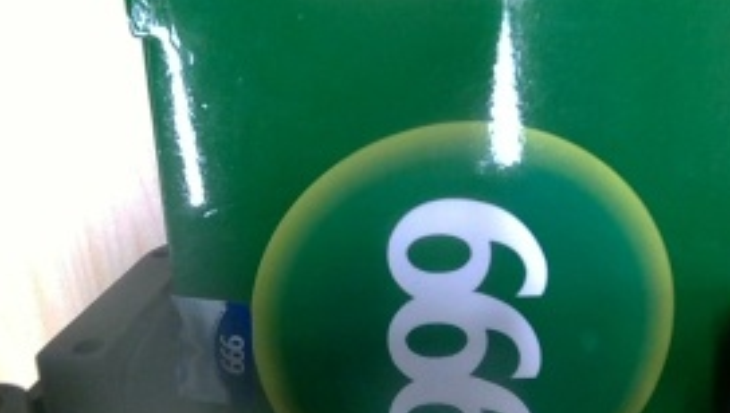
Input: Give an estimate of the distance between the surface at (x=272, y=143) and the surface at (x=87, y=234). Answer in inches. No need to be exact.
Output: 6
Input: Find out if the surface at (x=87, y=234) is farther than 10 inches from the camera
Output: No
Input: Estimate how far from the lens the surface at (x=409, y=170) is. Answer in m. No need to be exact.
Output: 0.07
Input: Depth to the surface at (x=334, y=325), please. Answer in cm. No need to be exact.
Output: 8
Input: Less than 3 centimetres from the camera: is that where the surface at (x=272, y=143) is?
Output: No
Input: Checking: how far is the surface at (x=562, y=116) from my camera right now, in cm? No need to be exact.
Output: 7
